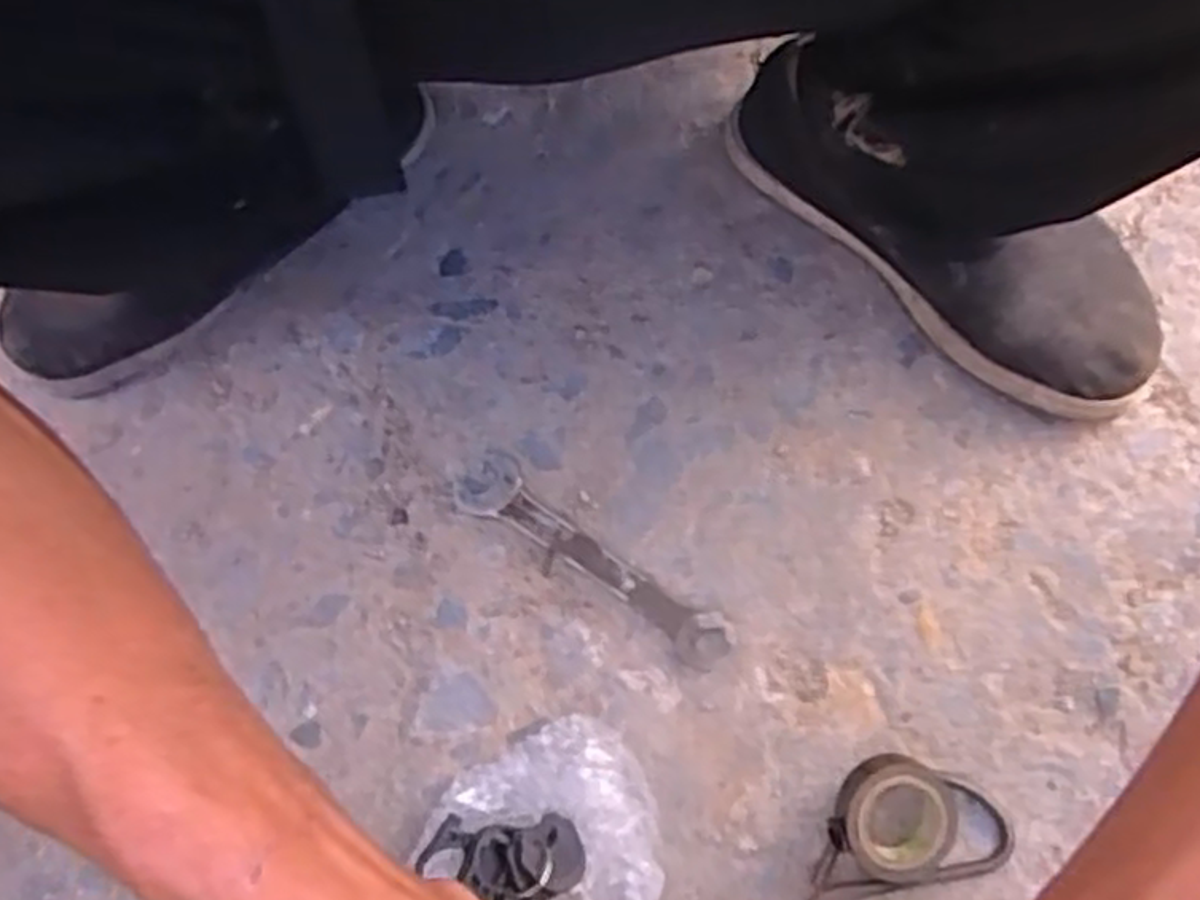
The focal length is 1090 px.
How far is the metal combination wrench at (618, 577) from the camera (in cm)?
54.0
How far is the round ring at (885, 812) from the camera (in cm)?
47.8
